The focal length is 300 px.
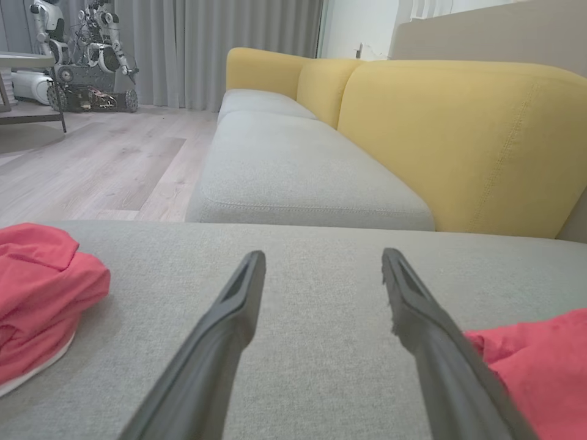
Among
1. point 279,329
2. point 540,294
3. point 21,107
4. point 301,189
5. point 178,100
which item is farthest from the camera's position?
point 178,100

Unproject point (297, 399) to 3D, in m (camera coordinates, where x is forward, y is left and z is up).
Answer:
(0.202, -0.003, -0.126)

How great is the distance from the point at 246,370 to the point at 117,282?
0.540ft

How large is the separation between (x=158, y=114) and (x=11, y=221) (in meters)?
2.200

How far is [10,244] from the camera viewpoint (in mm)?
270

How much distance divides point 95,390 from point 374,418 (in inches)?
7.44

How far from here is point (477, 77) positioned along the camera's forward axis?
667 mm

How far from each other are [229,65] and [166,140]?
98.9 centimetres

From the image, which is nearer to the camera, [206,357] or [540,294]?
[206,357]

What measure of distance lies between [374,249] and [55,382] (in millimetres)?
341

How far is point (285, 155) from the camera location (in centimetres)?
80.5

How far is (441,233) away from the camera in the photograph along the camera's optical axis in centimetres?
48.2

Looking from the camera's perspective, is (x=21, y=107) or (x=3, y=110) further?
(x=21, y=107)

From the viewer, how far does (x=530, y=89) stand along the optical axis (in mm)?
547

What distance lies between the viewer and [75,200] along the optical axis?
4.096 ft

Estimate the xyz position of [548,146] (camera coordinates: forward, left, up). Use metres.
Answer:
(0.564, -0.523, 0.154)

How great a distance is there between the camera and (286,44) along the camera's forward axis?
130.47 inches

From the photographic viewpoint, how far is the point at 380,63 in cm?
127.2

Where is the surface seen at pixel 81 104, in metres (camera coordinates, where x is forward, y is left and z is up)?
(2.682, 1.794, 0.981)

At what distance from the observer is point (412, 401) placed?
204 millimetres

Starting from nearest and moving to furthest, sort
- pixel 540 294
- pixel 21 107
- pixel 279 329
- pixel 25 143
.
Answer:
pixel 279 329, pixel 540 294, pixel 25 143, pixel 21 107

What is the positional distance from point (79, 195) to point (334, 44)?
2429 mm
